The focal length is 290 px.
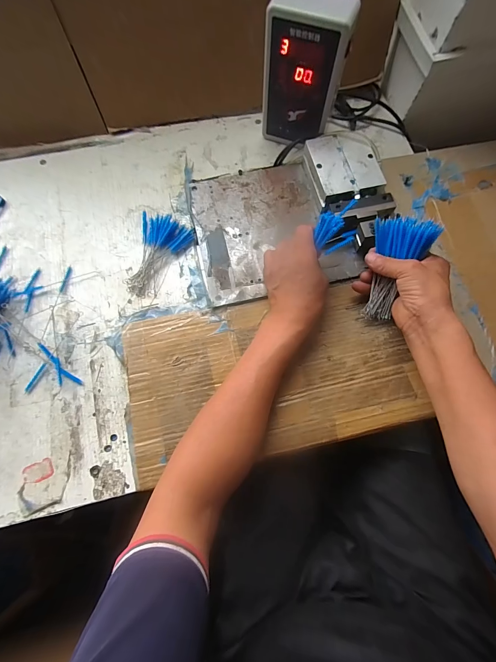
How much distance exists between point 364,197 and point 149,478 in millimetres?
494

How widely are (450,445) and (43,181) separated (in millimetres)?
721

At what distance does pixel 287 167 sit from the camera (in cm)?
50.8

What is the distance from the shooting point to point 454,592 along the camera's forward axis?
0.364 meters

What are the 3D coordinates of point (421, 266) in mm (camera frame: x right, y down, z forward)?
(207, -77, 348)

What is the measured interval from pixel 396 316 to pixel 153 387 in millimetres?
335

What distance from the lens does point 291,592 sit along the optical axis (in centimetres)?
36.0

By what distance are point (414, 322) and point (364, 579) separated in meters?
0.327

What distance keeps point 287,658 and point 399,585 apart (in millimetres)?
218

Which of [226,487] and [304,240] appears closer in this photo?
[226,487]

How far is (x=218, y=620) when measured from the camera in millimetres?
350

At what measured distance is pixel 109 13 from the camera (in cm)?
43.0

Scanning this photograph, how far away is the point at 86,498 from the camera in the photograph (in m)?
0.362

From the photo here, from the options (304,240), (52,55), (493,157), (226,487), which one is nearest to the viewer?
(226,487)

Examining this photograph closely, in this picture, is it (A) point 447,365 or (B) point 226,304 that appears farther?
(B) point 226,304

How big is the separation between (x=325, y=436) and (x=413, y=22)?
0.655 metres

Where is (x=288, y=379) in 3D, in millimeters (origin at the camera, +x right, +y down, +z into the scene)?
(56, 66, 400)

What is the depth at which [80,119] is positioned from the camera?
525 millimetres

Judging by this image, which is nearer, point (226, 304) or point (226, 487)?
point (226, 487)

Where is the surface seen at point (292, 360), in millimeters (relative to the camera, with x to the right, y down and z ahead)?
(61, 40, 404)

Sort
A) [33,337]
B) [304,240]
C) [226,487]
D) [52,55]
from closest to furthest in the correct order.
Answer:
[226,487] < [304,240] < [33,337] < [52,55]

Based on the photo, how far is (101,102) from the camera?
0.509 meters

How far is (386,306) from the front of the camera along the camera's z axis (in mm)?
410
